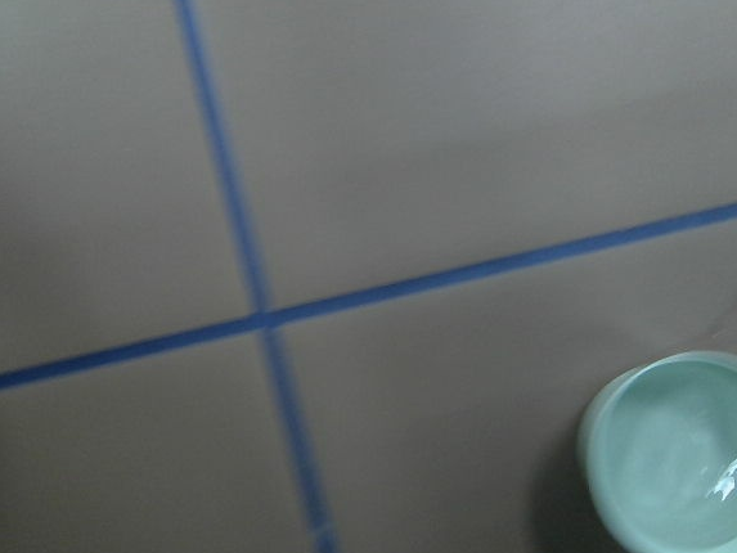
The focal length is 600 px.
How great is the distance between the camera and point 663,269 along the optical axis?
1.207 feet

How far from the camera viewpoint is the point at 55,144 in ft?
1.173

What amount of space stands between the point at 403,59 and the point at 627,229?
0.173m

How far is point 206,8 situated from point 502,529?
0.362 metres

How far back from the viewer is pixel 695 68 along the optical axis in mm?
374

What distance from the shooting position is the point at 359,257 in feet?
1.188

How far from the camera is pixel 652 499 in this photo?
35.4 centimetres

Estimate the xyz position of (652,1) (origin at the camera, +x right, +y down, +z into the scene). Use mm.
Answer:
(178, -172, 374)

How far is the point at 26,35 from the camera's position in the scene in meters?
0.360

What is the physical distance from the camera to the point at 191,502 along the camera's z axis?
0.352 meters

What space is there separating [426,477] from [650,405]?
14.1 centimetres

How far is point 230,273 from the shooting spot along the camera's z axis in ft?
1.177

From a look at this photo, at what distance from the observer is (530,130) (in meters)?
0.369

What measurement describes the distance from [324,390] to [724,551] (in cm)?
24.7

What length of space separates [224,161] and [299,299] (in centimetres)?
9.5

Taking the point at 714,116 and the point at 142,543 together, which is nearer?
the point at 142,543

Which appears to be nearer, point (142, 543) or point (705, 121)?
point (142, 543)

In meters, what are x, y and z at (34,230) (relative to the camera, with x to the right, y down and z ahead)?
(-0.199, -0.027, 0.355)

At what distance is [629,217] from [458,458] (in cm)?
18.1

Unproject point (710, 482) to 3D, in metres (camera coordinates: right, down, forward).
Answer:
(0.203, 0.123, 0.354)
